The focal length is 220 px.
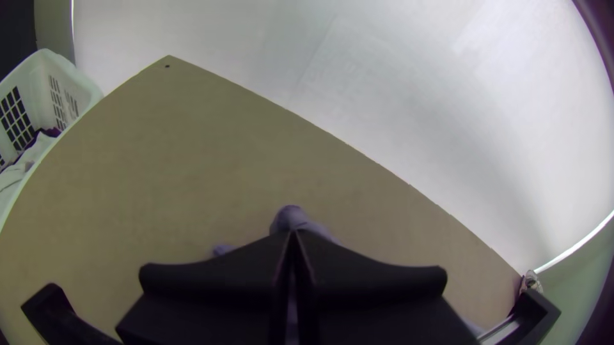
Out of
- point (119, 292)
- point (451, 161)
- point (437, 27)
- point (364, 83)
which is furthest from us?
point (451, 161)

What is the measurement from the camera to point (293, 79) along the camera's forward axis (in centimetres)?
27.6

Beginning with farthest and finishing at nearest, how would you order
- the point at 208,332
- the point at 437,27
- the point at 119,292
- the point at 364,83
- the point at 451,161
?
the point at 451,161 > the point at 364,83 > the point at 437,27 > the point at 119,292 > the point at 208,332

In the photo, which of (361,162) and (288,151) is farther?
(361,162)

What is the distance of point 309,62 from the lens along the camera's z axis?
25.2cm

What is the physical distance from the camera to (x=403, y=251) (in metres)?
0.216

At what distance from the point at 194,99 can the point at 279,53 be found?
0.122 meters

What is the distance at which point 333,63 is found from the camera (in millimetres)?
245

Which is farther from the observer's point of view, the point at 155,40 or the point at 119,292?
the point at 155,40

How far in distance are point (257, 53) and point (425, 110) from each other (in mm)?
238

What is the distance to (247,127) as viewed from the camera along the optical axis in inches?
8.88

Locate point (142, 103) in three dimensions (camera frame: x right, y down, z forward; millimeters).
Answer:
(-161, -80, 190)

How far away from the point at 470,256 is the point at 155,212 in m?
0.441

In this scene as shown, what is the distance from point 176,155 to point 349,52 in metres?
0.221

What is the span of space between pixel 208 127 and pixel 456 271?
1.233 ft

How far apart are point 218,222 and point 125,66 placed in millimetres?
410

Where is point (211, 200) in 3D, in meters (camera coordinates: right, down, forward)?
(-0.065, 0.019, 0.169)

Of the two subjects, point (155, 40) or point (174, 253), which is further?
point (155, 40)

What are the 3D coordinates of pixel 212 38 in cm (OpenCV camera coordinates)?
(-11.2, -19.4, 25.1)

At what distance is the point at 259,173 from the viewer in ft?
0.659

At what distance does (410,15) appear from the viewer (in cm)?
16.7

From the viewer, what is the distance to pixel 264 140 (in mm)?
223

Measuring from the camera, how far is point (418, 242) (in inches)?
9.15
